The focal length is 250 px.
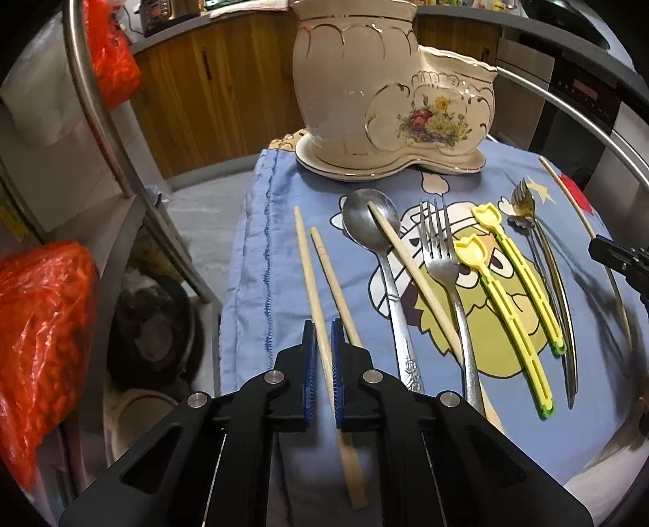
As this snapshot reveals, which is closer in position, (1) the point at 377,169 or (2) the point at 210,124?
(1) the point at 377,169

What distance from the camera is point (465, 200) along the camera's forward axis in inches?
7.50

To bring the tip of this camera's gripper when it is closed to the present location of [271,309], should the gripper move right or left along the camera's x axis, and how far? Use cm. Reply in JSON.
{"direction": "left", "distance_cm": 2.9}

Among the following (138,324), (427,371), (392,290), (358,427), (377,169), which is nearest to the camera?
(358,427)

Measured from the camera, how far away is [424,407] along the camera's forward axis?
6.3 cm

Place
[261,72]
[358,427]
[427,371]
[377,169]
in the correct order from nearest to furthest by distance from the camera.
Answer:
1. [358,427]
2. [427,371]
3. [377,169]
4. [261,72]

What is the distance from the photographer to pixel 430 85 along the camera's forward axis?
129 mm

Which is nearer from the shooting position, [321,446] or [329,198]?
[321,446]

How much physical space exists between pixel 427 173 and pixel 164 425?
245 mm

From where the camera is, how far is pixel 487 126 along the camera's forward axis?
0.149 meters

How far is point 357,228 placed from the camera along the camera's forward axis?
0.168 m

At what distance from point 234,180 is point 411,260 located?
1115mm

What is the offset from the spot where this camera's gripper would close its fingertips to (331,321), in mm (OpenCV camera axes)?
(3, -6, 1)

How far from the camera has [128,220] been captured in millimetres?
281

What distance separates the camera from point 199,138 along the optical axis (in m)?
0.885

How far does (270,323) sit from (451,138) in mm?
189

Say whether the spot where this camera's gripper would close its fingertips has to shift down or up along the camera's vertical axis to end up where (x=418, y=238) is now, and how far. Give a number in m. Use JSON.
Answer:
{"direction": "up", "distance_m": 0.055}

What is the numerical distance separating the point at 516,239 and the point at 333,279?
16.0 centimetres

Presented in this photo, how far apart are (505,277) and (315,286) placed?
0.436 ft

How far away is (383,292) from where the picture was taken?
0.142m

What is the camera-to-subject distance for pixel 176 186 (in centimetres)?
105.5

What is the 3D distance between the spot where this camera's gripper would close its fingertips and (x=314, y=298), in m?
0.020

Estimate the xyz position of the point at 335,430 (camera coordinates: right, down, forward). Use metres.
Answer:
(0.005, 0.075, 0.098)

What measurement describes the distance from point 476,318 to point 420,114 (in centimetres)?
14.3

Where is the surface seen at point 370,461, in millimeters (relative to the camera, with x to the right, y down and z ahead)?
(21, 89, 88)

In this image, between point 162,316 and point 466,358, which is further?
point 162,316

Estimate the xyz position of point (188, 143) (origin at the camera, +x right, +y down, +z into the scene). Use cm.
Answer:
(-60.4, -55.0, 88.9)
